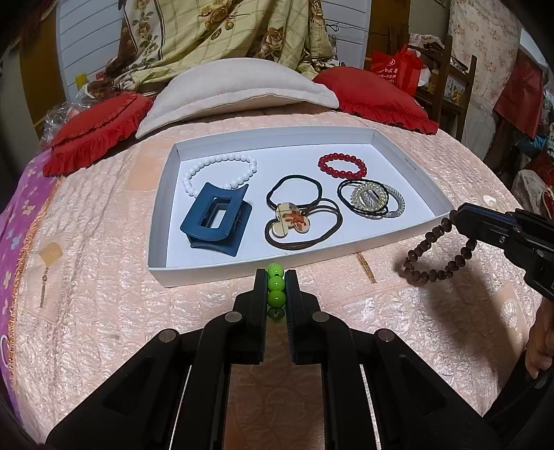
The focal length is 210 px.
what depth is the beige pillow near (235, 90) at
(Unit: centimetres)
35.5 centimetres
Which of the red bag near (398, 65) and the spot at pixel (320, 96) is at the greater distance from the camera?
the red bag near (398, 65)
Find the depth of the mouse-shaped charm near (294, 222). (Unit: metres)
0.203 metres
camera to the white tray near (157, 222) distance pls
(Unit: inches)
7.2 inches
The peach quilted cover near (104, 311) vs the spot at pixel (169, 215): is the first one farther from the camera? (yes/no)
no
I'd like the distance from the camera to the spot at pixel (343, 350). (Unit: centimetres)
6.0 centimetres
